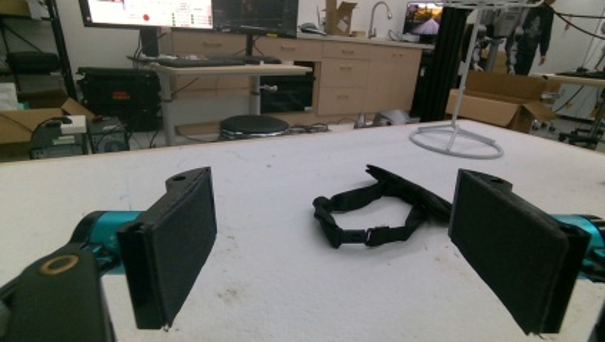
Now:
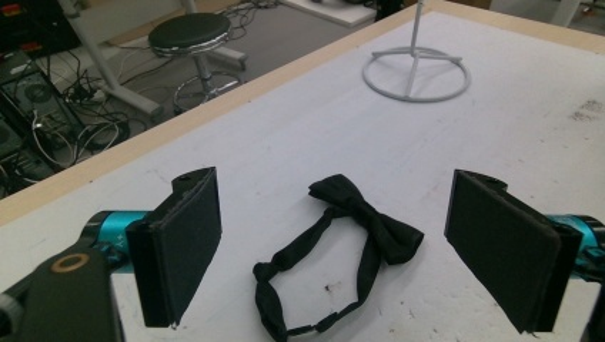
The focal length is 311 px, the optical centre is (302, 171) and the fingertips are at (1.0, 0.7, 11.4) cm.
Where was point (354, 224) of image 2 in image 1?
[401, 201]
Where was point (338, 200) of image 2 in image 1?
[391, 177]
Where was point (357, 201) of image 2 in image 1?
[406, 181]
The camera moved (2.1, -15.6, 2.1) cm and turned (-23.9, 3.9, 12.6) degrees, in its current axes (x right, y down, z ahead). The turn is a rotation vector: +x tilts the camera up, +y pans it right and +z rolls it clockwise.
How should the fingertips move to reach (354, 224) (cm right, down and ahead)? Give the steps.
In image 1: (401, 201)
Lens distortion: small
Without the rotation = (401, 201) rotated by (23.9, -3.9, -12.6) degrees = (373, 48)
Parallax in y = 48 - 224 = -176 px
Pixels from centre = 48 - 171 = -123 px
Depth = (focal length * move down - pixels from centre * move ahead) / parallax = (311 * (-15.6) - (-123) * 2.1) / (-176) = (-4851.6 - (-258.3)) / (-176) = -4593.3 / (-176) = 26.1 cm
Right of the camera = (x - centre x) * depth / focal length = (354 - 302) * 26.1 / 311 = 4.4 cm
Down from the camera = (y - centre y) * depth / focal length = (224 - 171) * 26.1 / 311 = 4.4 cm
Offset = (right, down, depth) - fingertips = (4.4, 4.4, 26.1) - (1.0, 0.7, 11.4) = (3.4, 3.7, 14.7) cm
Would the fingertips close on that exact spot? no
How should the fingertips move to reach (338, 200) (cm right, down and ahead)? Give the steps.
In image 1: (391, 177)
Lens distortion: small
Without the rotation = (391, 177) rotated by (23.9, -3.9, -12.6) degrees = (360, 23)
Parallax in y = 23 - 200 = -177 px
Pixels from centre = 23 - 171 = -148 px
Depth = (focal length * move down - pixels from centre * move ahead) / parallax = (311 * (-15.6) - (-148) * 2.1) / (-177) = (-4851.6 - (-310.8)) / (-177) = -4540.8 / (-177) = 25.7 cm
Right of the camera = (x - centre x) * depth / focal length = (338 - 302) * 25.7 / 311 = 3.0 cm
Down from the camera = (y - centre y) * depth / focal length = (200 - 171) * 25.7 / 311 = 2.4 cm
Offset = (right, down, depth) - fingertips = (3.0, 2.4, 25.7) - (1.0, 0.7, 11.4) = (2.0, 1.7, 14.3) cm
Would the fingertips close on that exact spot? no
